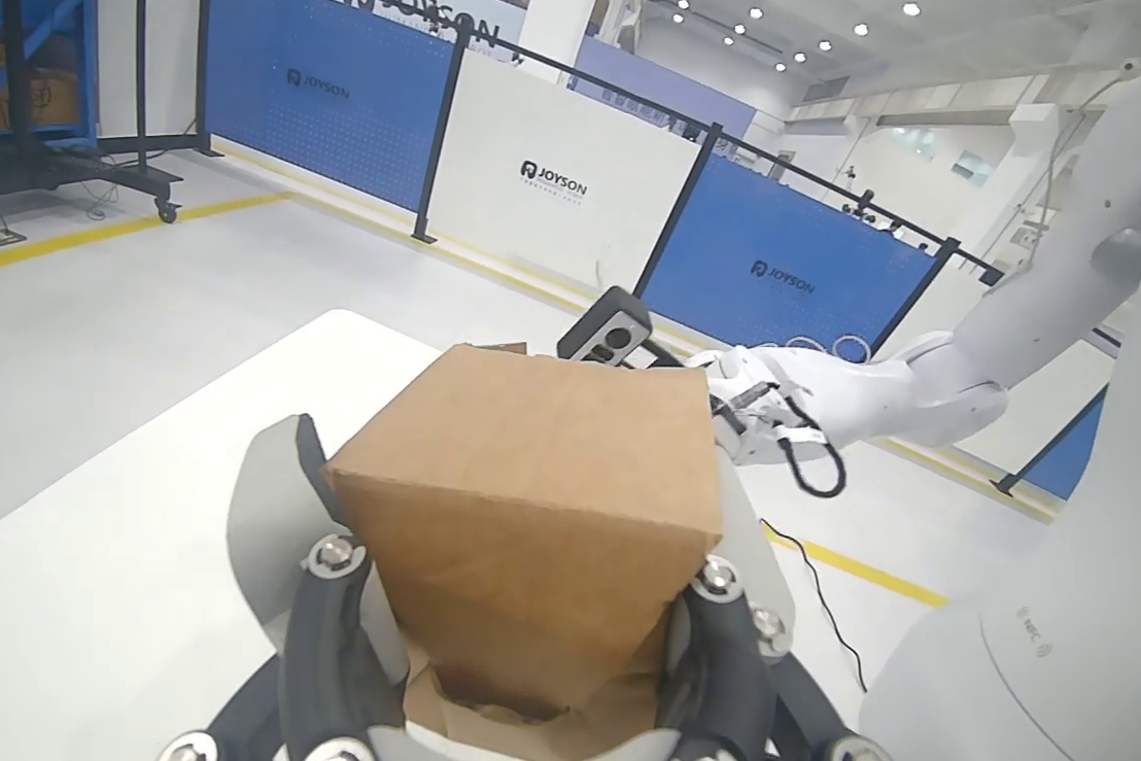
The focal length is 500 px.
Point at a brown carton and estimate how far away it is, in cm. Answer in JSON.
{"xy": [534, 511], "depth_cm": 9.0}
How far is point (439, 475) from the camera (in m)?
0.096
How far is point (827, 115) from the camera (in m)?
5.276
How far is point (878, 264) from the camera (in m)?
2.737
